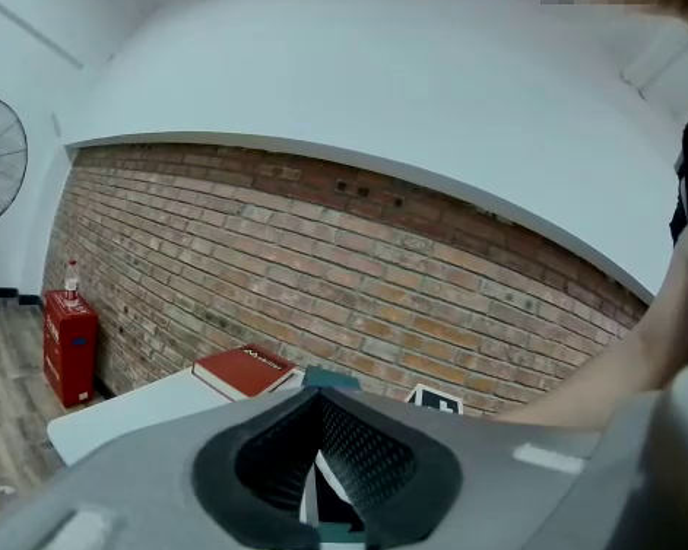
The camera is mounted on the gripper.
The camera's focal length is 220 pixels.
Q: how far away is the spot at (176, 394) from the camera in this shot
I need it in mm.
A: Looks like 316 millimeters.
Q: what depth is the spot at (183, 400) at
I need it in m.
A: That's 0.312 meters.
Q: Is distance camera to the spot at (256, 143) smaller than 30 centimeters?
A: No
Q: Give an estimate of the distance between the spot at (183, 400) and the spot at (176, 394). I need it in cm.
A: I'd say 2.1 centimeters.
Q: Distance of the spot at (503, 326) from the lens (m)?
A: Looks like 0.643 meters.
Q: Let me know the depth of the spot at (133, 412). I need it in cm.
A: Its depth is about 22.1 centimeters.
